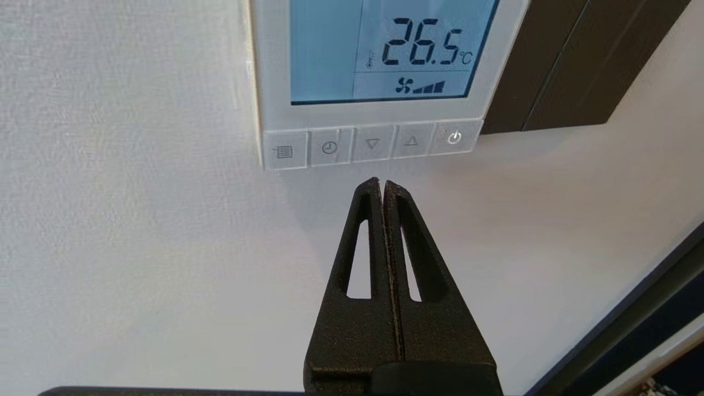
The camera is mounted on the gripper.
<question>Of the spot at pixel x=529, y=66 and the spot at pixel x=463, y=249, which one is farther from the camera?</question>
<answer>spot at pixel x=463, y=249</answer>
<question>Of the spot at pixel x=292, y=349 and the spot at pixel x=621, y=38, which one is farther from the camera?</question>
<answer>spot at pixel x=292, y=349</answer>
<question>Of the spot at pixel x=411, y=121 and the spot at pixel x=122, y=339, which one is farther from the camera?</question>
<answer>spot at pixel x=122, y=339</answer>
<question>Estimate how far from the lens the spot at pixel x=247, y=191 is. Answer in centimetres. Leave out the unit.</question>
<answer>15.1</answer>
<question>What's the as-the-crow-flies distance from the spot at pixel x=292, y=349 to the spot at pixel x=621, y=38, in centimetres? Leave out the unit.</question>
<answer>25.6</answer>
